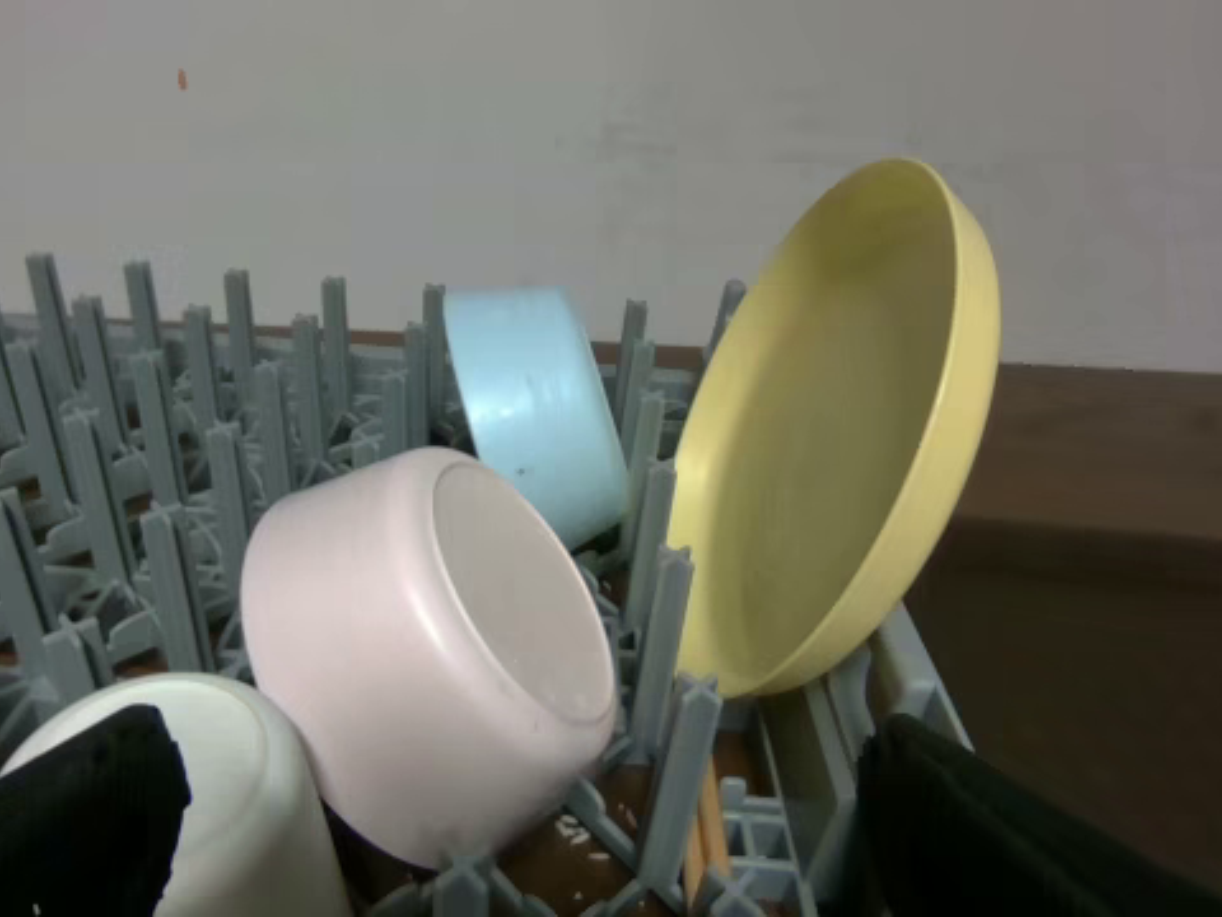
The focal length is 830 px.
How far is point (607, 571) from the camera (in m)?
0.373
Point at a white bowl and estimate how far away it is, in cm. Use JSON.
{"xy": [421, 620], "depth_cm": 19.0}
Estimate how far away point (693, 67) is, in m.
0.527
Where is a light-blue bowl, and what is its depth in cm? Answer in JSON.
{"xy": [518, 340], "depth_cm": 30.5}
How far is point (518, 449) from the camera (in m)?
0.288
